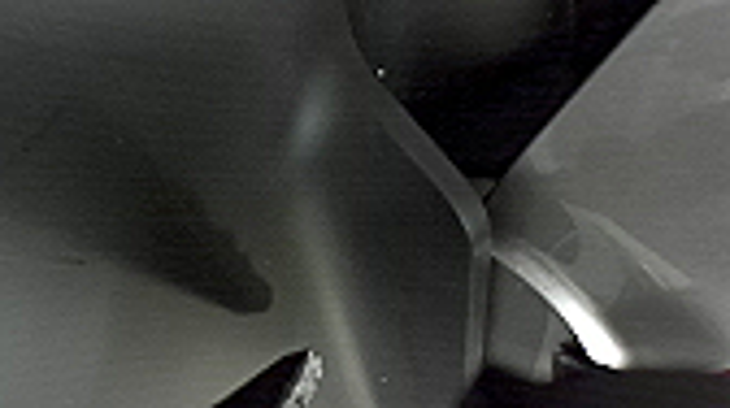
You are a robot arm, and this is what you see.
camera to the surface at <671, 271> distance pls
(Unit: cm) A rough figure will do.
11 centimetres
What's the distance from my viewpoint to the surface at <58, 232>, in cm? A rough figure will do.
9 centimetres
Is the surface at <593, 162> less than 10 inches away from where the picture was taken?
yes
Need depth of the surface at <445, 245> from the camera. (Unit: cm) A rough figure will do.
12 centimetres
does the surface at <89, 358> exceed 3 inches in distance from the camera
yes
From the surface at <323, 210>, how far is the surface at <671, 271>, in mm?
104 millimetres
